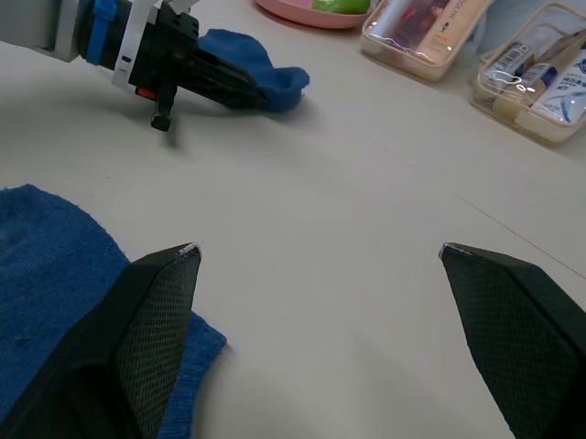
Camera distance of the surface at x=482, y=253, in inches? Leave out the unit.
3
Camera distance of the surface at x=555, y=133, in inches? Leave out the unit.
15
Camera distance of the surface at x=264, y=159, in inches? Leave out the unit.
11
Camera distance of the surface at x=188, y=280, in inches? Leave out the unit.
4
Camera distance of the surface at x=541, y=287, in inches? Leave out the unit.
3
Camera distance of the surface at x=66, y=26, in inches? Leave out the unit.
9
